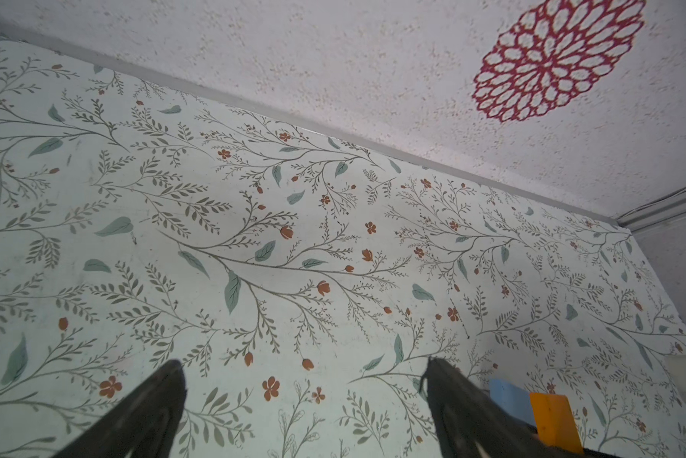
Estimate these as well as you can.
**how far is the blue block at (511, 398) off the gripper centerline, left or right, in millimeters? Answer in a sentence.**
Measured sideways from the fingers, the position of the blue block at (511, 398) is 210 millimeters right.

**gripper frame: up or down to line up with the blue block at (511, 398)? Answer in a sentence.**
To aim directly at the blue block at (511, 398), the end effector must shift, in its own frame, down.

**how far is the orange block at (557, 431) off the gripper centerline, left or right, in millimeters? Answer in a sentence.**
Measured sideways from the fingers, the position of the orange block at (557, 431) is 209 millimeters right.

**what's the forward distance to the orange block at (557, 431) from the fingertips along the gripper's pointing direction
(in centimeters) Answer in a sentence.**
Along where the gripper points, the separation between its tips and the orange block at (557, 431) is 5.7 centimeters.

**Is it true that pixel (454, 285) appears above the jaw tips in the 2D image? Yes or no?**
Yes.

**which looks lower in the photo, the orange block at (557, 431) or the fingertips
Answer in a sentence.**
The orange block at (557, 431) is lower in the photo.

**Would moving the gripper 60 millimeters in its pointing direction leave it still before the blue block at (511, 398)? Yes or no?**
Yes

